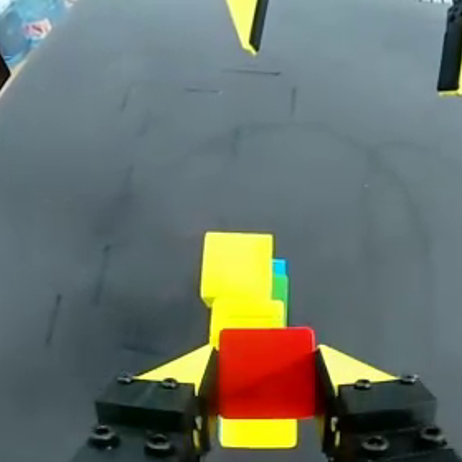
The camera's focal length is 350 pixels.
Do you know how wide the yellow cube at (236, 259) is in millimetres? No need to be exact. roughly 30 mm
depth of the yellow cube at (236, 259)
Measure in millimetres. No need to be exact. roughly 152 mm
